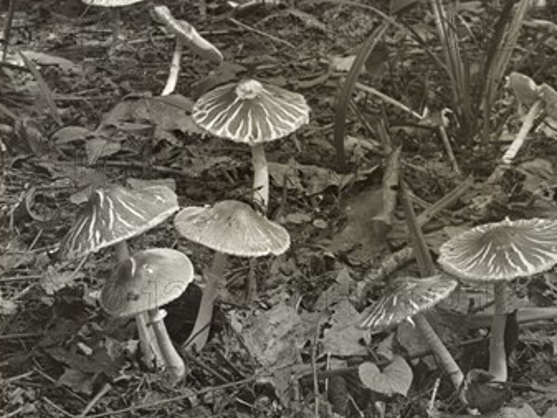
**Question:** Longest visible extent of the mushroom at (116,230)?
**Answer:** 0.099m

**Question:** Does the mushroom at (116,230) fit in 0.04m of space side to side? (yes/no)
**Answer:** no

